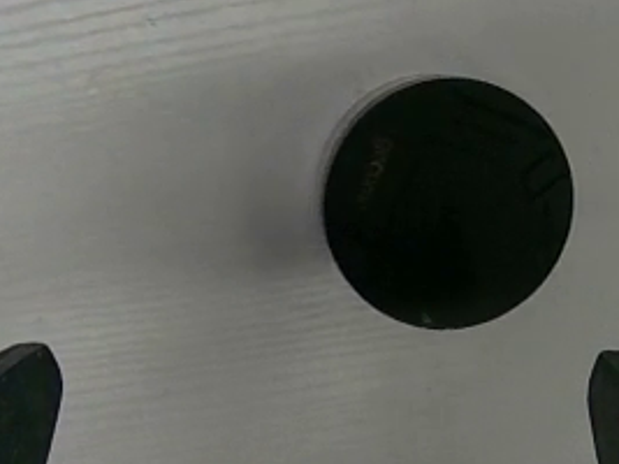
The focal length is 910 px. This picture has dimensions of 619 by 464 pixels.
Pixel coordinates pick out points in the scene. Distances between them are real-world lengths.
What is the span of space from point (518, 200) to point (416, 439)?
8.0 cm

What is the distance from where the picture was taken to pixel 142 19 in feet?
0.76

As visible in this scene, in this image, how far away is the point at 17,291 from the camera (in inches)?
9.50

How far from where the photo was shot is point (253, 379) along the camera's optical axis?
25.0 cm

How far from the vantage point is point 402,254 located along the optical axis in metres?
0.22

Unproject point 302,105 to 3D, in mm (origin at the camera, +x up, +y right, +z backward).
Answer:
(33, -2, -237)

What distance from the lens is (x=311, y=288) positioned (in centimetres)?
24.6

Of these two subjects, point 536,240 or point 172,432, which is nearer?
point 536,240

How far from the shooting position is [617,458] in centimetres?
13.2

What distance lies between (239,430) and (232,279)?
0.04 m

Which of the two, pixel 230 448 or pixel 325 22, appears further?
pixel 230 448

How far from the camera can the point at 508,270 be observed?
221 mm

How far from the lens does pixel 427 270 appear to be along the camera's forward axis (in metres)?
0.22

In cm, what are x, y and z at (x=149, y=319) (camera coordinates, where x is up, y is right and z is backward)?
(-2.3, -4.3, -24.5)

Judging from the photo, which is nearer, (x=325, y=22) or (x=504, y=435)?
(x=325, y=22)

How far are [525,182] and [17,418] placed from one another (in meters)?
0.13

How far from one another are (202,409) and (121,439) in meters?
0.02

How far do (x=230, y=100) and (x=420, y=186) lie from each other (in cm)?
5.5

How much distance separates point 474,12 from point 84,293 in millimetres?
126

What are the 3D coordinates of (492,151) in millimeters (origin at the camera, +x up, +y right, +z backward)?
(19, 44, -216)

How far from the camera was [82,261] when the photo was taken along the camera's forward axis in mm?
241
